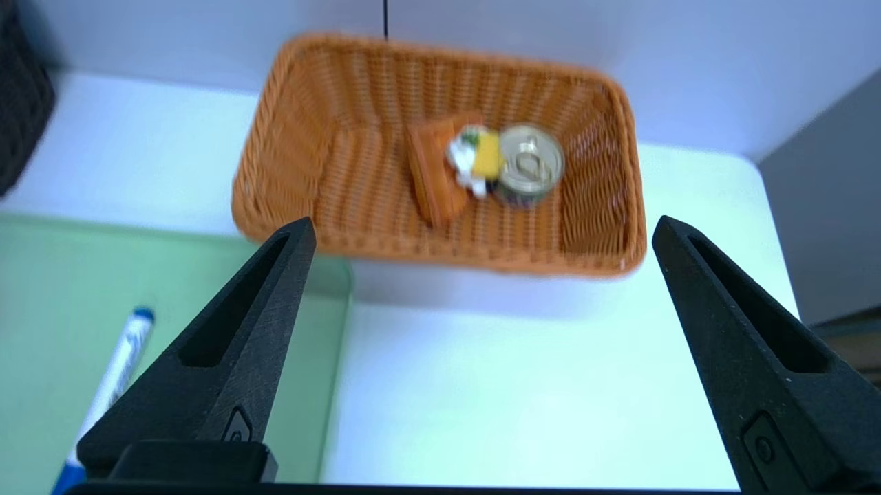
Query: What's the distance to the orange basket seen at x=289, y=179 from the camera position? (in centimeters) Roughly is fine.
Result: I'd say 36 cm.
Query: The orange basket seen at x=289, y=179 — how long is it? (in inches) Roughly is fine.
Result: Approximately 12 in.
